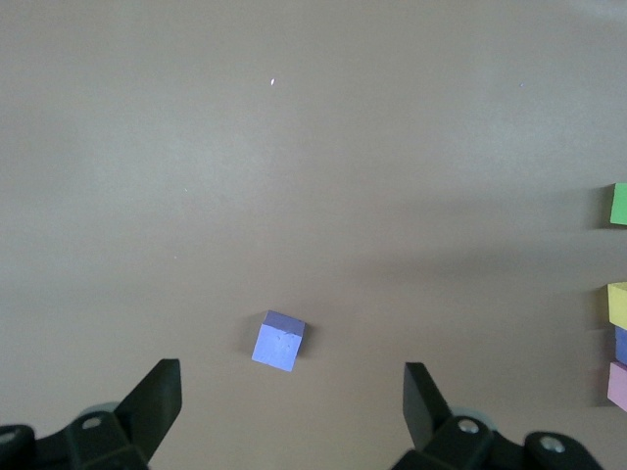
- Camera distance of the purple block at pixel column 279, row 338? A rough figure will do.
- 22 in
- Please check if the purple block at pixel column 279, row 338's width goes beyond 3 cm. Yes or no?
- yes
